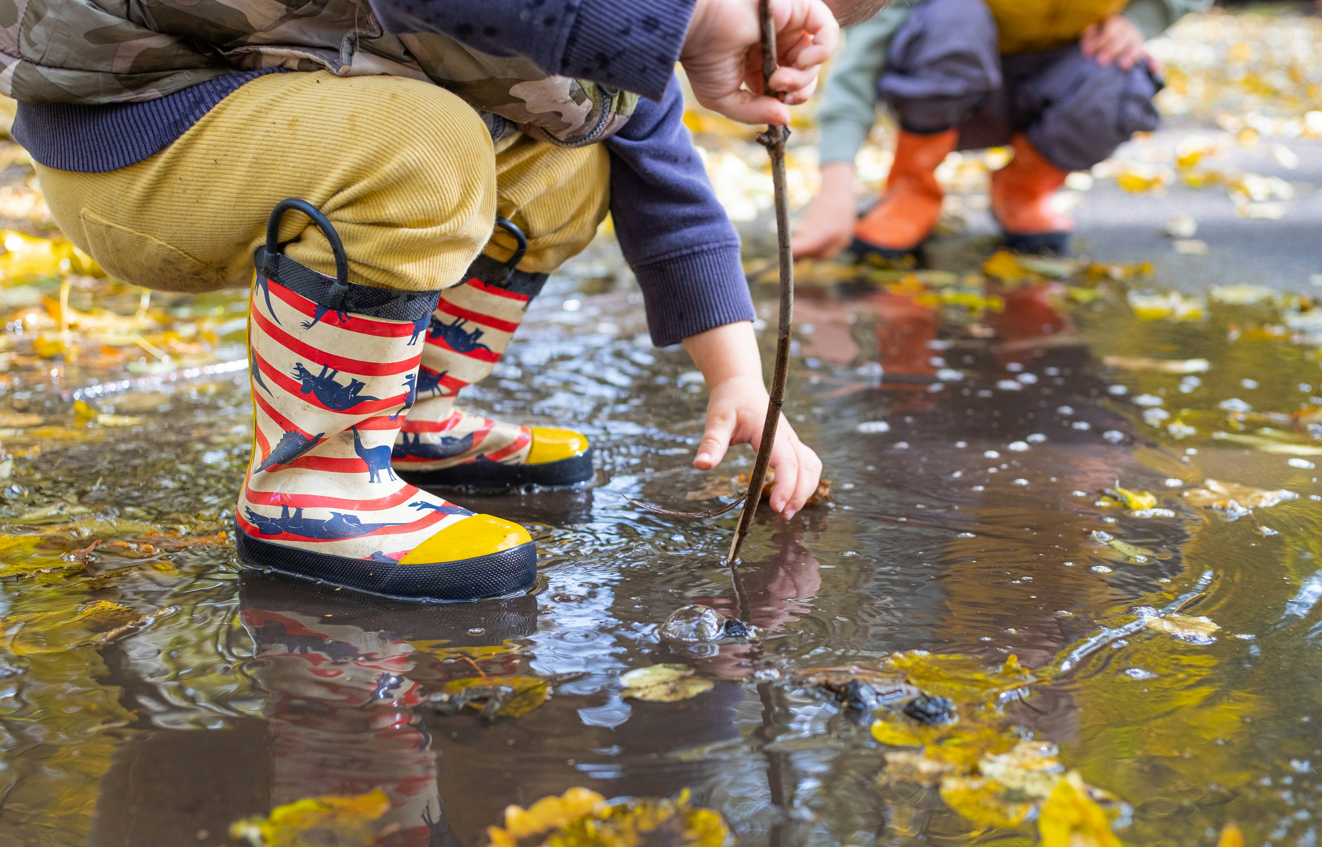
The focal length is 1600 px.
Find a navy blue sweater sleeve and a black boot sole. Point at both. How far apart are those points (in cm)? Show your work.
Navy blue sweater sleeve: pixel (674, 226), depth ~ 109.7 cm
Black boot sole: pixel (398, 576), depth ~ 95.2 cm
Difference across the image ~ 28.0 cm
Depth difference = 109.7 - 95.2 = 14.5 cm
Distance = sqrt(difference across the image**2 + depth difference**2) = sqrt(28.0**2 + 14.5**2) = 31.5 cm
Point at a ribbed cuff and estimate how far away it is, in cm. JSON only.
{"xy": [694, 294], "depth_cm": 108.4}
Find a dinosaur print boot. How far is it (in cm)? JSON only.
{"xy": [350, 441], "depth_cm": 98.1}
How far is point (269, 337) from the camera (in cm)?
96.1
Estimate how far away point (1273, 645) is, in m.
0.894
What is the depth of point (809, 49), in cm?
88.2
